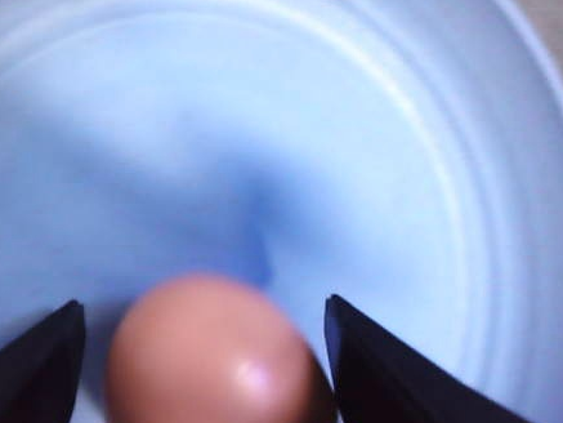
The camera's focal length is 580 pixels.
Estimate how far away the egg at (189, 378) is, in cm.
10.6
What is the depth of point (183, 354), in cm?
10.0
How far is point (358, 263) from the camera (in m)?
0.166
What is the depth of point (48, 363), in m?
0.099
